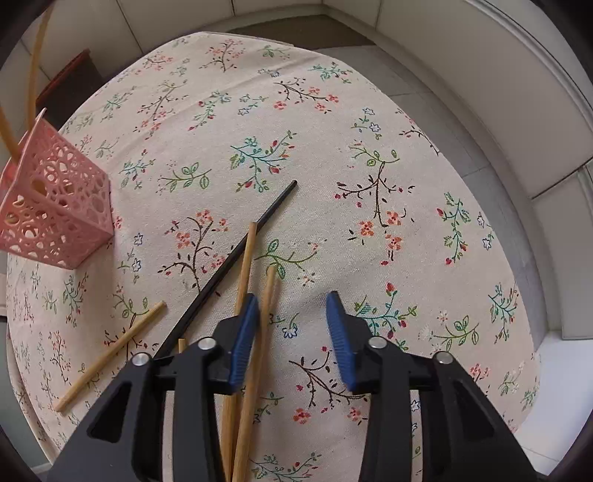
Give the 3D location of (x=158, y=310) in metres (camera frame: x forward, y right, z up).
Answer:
(0.123, -0.084, -0.041)

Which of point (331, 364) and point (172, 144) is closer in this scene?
point (331, 364)

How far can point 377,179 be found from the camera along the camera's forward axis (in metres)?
0.142

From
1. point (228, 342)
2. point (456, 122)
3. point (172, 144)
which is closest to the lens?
point (228, 342)

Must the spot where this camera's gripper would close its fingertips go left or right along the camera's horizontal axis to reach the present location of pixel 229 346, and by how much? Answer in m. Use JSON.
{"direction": "left", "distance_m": 0.025}

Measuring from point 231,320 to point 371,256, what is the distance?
8.5 cm

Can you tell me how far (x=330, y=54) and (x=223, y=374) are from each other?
2.772ft

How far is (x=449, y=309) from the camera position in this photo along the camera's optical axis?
11.9 centimetres

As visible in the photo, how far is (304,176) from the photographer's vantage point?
0.143 m

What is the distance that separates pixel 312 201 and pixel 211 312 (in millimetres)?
90

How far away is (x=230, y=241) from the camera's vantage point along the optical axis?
0.134 metres

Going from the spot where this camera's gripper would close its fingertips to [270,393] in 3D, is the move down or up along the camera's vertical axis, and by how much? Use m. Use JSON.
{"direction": "down", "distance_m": 0.049}

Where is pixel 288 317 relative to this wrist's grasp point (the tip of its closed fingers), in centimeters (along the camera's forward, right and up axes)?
(-0.7, -0.3, -0.3)

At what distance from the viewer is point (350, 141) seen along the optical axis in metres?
0.150

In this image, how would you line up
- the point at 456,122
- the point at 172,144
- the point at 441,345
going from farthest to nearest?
the point at 456,122 → the point at 172,144 → the point at 441,345

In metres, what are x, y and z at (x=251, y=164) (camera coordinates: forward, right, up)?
(0.147, -0.028, 0.055)

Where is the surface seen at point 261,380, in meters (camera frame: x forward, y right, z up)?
(0.113, -0.018, -0.077)

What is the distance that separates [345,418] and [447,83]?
76.6 cm

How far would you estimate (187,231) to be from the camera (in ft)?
0.448

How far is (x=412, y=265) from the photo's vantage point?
0.127 metres

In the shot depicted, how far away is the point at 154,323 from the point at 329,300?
0.364 ft

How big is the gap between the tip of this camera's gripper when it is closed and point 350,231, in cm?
5.6

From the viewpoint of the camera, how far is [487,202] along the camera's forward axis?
0.416 metres

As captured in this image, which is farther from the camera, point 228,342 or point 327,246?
point 327,246

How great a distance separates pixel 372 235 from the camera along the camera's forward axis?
0.434 ft

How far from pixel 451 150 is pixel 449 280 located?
1.733 feet

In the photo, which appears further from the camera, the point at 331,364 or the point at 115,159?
the point at 115,159
